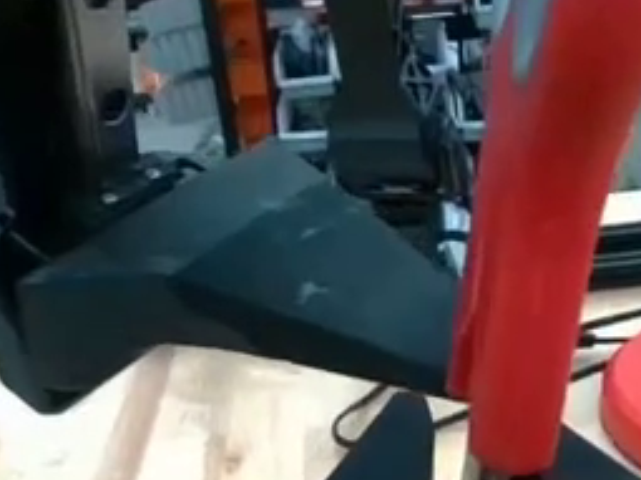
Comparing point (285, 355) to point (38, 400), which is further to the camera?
point (38, 400)

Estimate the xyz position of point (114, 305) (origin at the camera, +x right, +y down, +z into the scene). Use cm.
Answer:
(-3.3, 1.1, 13.3)

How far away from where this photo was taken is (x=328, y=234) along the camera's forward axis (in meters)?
0.137

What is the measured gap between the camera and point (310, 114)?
2246 millimetres

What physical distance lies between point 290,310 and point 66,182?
48 millimetres

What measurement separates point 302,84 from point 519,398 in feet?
7.049

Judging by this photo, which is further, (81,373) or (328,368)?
(81,373)

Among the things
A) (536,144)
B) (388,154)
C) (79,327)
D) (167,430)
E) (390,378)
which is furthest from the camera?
(388,154)

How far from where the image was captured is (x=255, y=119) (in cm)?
234.5

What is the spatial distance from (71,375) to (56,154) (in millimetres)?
38

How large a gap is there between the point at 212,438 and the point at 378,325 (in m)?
0.380

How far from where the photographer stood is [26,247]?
0.467ft

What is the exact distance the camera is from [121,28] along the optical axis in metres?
0.135

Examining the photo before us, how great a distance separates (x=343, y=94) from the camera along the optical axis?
0.528m

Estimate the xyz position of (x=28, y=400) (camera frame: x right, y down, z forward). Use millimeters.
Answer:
(-54, 30, 153)

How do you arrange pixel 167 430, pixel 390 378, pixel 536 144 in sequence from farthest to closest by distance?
pixel 167 430 → pixel 390 378 → pixel 536 144

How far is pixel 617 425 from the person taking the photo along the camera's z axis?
42.2 centimetres

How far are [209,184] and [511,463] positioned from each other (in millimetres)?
89

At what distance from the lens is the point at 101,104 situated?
139 mm

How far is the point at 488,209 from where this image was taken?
0.075 m

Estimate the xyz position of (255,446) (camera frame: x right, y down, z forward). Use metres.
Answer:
(-0.037, 0.119, 0.467)

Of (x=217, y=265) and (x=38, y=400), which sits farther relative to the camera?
(x=38, y=400)
